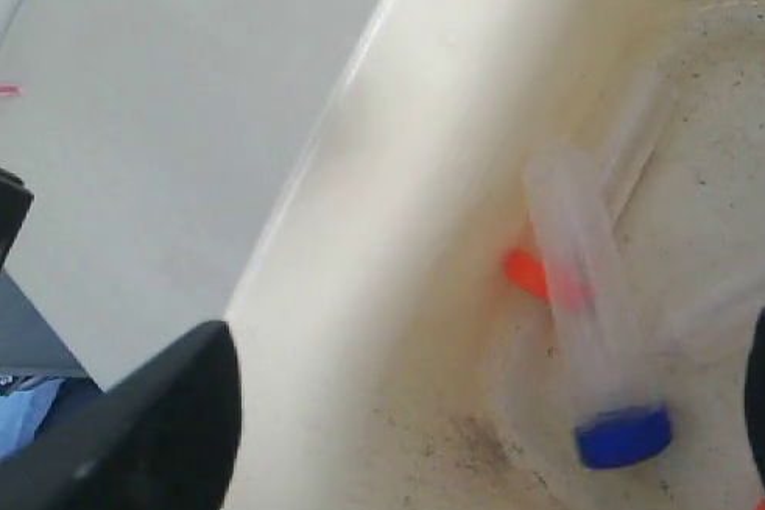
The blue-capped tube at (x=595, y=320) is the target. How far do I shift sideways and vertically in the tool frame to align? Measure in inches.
right: 1.7 and down: 3.7
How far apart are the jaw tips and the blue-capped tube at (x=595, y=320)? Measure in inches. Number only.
7.7
